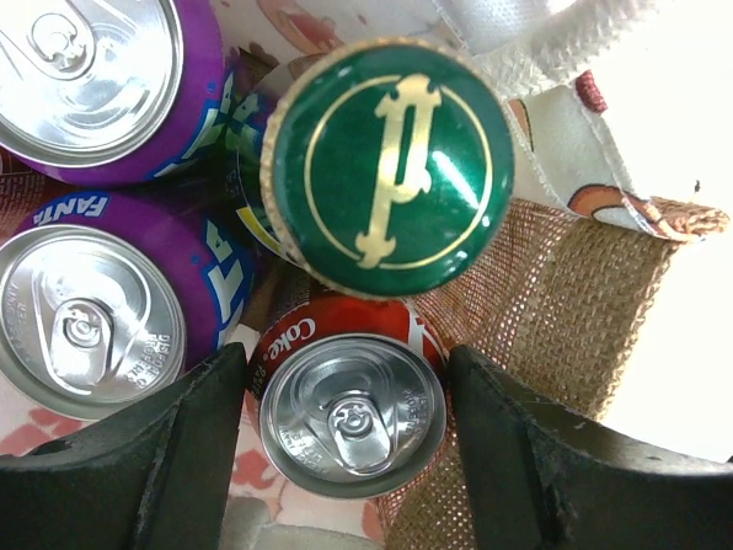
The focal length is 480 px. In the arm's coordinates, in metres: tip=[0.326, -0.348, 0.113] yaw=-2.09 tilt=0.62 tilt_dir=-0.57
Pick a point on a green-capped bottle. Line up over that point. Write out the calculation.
Green-capped bottle: at (386, 171)
Where the gripper would land: (348, 357)
Offset right in the image: about 0.004 m
Offset up in the image: about 0.056 m
Image right, in the arm's axes = (cos(yaw), sin(yaw)) = (cos(-2.09), sin(-2.09)) = (-0.496, -0.868)
Image up, in the arm's axes = (-sin(yaw), cos(yaw)) = (0.868, -0.496)
Move = offset right * image right + offset up * image up = 0.004 * (-0.496, -0.868) + 0.056 * (0.868, -0.496) = (0.047, -0.031) m
Goal = tip + move = (0.326, -0.348) + (0.047, -0.031) = (0.373, -0.379) m
Distance to move = sqrt(0.047^2 + (-0.031)^2) = 0.056 m
Lined up already (within 0.02 m)? 0.056 >= 0.02, so no
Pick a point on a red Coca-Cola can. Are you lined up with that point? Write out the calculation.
Red Coca-Cola can: at (346, 402)
Where the gripper would land: (348, 357)
Offset right in the image: about -0.001 m
Offset up in the image: about -0.004 m
Image right, in the arm's axes = (cos(yaw), sin(yaw)) = (cos(-2.09), sin(-2.09)) = (-0.496, -0.868)
Image up, in the arm's axes = (-sin(yaw), cos(yaw)) = (0.868, -0.496)
Move = offset right * image right + offset up * image up = -0.001 * (-0.496, -0.868) + (-0.004) * (0.868, -0.496) = (-0.003, 0.003) m
Goal = tip + move = (0.326, -0.348) + (-0.003, 0.003) = (0.323, -0.345) m
Distance to move = sqrt((-0.003)^2 + 0.003^2) = 0.004 m
Lined up (within 0.02 m)? 0.004 < 0.02, so yes
